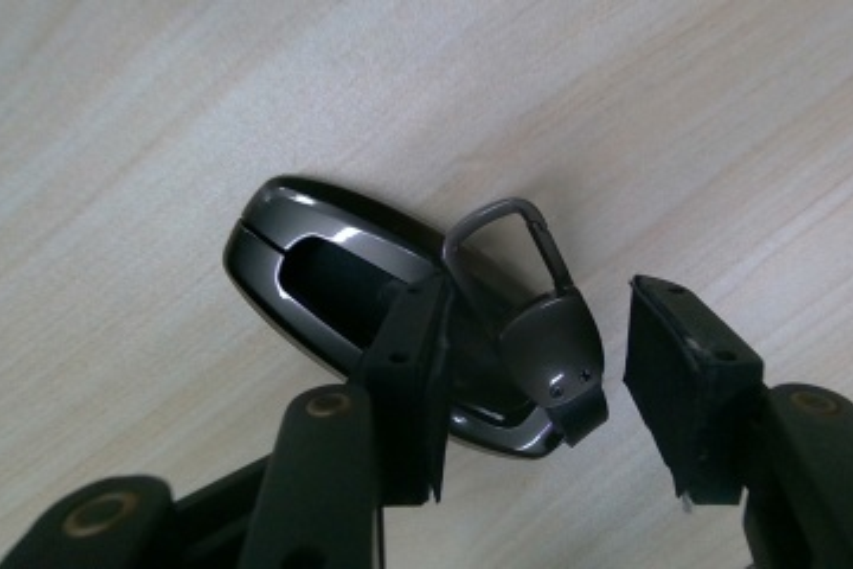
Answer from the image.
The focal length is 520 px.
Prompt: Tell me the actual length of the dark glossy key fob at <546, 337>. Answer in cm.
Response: I'd say 4.5 cm.

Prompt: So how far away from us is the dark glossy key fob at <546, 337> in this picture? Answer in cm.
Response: Roughly 8.7 cm from the viewpoint.

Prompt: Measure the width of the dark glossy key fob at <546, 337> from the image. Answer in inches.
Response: It's about 0.6 in across.

